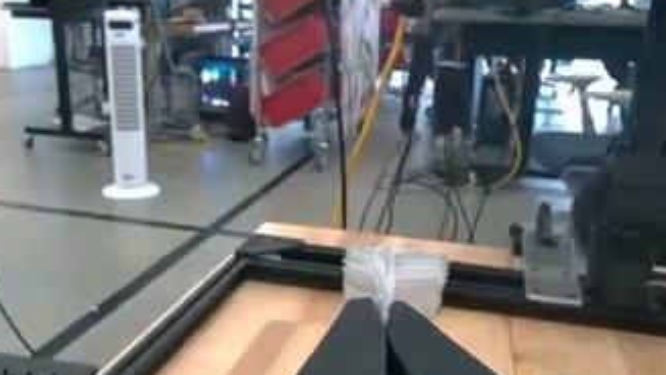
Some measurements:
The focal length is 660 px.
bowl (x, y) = not in frame
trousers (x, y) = not in this picture
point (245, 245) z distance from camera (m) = 0.72
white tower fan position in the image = (127, 102)
